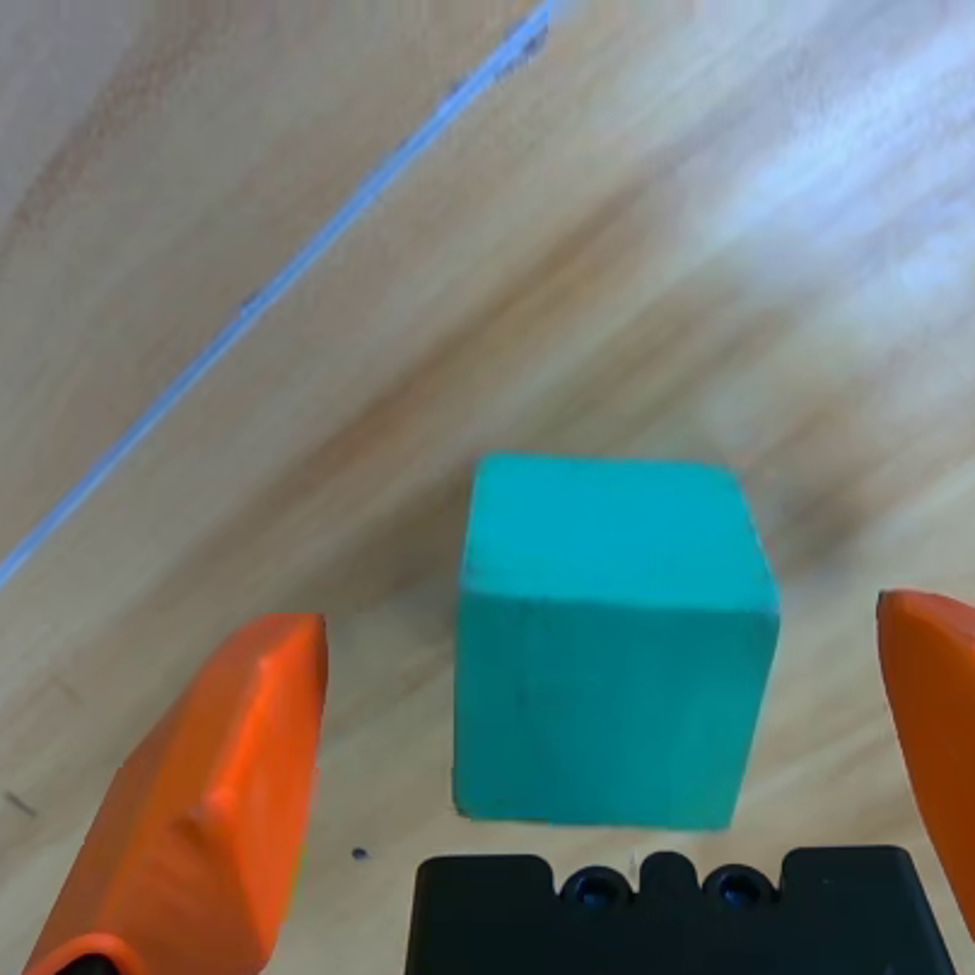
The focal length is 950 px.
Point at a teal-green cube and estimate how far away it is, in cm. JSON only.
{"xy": [621, 597], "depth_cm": 11.8}
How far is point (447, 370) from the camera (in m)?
0.144
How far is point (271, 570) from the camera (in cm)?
16.4
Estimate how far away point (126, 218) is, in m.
0.132
